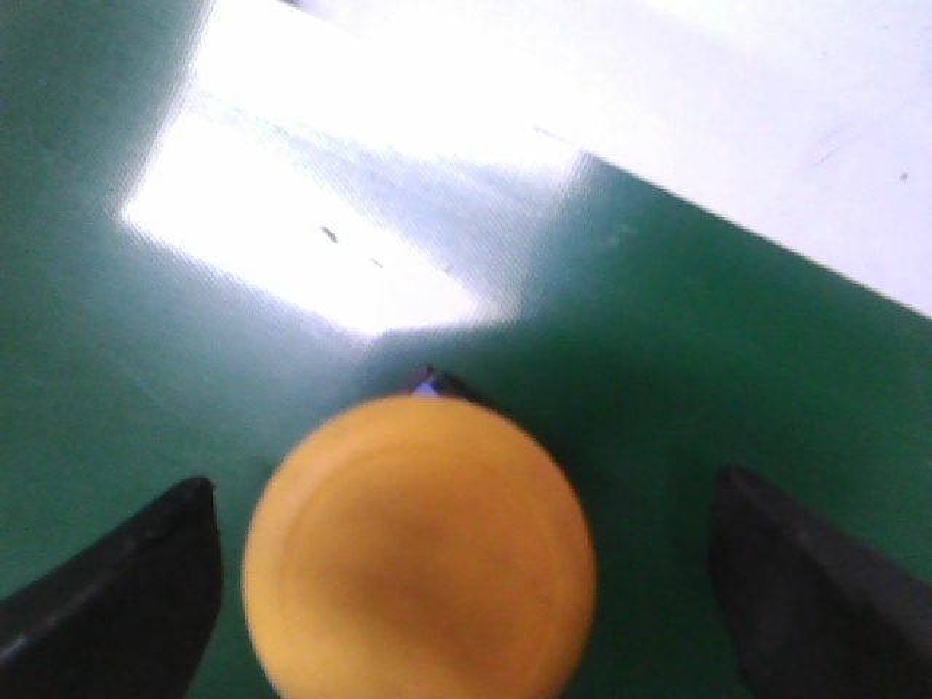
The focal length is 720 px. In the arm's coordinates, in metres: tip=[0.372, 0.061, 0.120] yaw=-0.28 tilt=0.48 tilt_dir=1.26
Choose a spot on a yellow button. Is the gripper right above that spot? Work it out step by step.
Yellow button: at (418, 548)
Where the gripper would land: (480, 529)
Error right in the image ~ -0.008 m
Error up in the image ~ 0.002 m
Image right, in the arm's axes = (cos(yaw), sin(yaw)) = (cos(-0.28), sin(-0.28)) = (0.961, -0.276)
Image up, in the arm's axes = (-sin(yaw), cos(yaw)) = (0.276, 0.961)
Move = error right * image right + error up * image up = -0.008 * (0.961, -0.276) + 0.002 * (0.276, 0.961) = (-0.007, 0.004) m
Target = tip + move = (0.372, 0.061) + (-0.007, 0.004) = (0.365, 0.065) m
Length of the move = sqrt((-0.007)**2 + 0.004**2) = 0.008 m
Lined up (within 0.02 m)? 0.008 < 0.02, so yes
